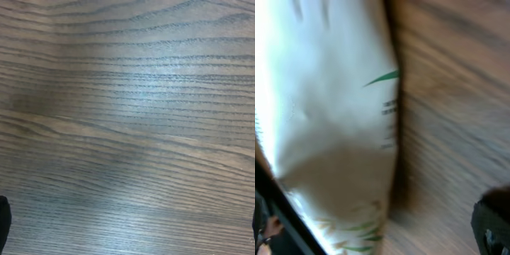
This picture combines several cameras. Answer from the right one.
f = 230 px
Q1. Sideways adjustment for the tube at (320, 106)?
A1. left by 0.7 inches

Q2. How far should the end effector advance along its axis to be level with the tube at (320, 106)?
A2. 0.5 inches

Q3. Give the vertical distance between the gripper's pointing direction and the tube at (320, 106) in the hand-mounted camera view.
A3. up by 1.6 inches

